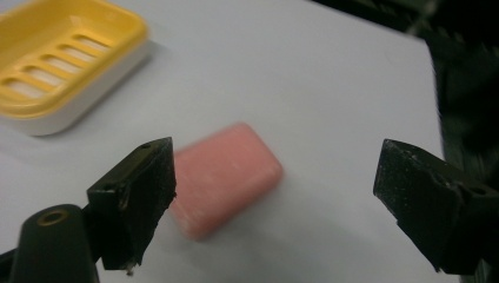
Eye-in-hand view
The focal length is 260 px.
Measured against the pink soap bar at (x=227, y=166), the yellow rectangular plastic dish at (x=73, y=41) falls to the left in the image.
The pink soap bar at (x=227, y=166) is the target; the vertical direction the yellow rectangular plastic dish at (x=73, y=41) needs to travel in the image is down.
